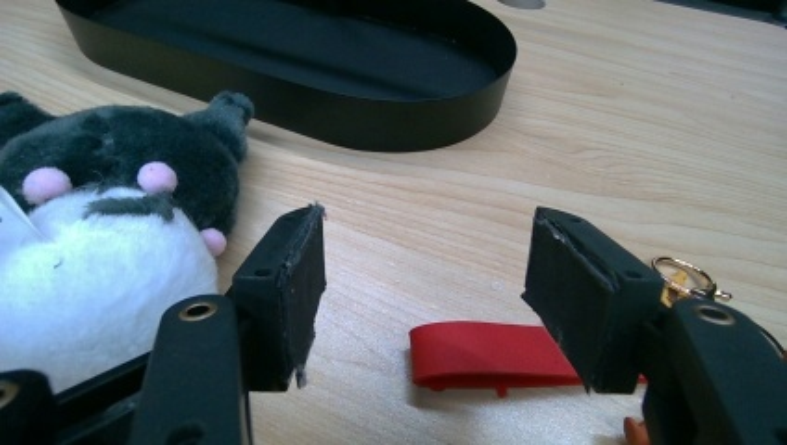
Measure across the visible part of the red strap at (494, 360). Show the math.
Actual size ≈ 2.0 cm
Edges: (492, 387), (497, 323)
Size in the image = √((497 - 492)² + (387 - 323)²) = 64 px
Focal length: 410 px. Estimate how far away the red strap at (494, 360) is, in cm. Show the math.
Depth = focal length · actual size / size in the image = 410 · 2.0 / 64 = 12.8 cm
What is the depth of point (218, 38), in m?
0.271
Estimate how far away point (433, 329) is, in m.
0.124
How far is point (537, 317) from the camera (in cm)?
14.6
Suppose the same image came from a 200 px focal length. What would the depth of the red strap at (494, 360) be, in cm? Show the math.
Depth = focal length · actual size / size in the image = 200 · 2.0 / 64 = 6.2 cm
